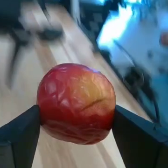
At what distance from the camera does the red-and-yellow fruit at <76, 103> appear in inches? No need to be exact. Write numbers in words. four inches
From the camera, how far is the spot at pixel <128, 154> in inches? No need to be exact. Write numbers in words. three inches
Distance, the spot at pixel <107, 127> to the red-and-yellow fruit at <76, 103> in inches? No need to be exact. Write numbers in words. one inch
So is the spot at pixel <137, 130> further from the camera than 2 inches, would you say? Answer yes or no. yes
From the spot at pixel <27, 91>, how far is the spot at pixel <152, 153> in inches? No need to be exact. Write numbers in words. nine inches
Estimate the extra distance from the camera to the spot at pixel <27, 91> compared with the spot at pixel <152, 153>. [inches] No need to be exact. Write numbers in words. eight inches
please estimate depth for the spot at pixel <88, 136>
[inches] No need to be exact. Write numbers in words. four inches
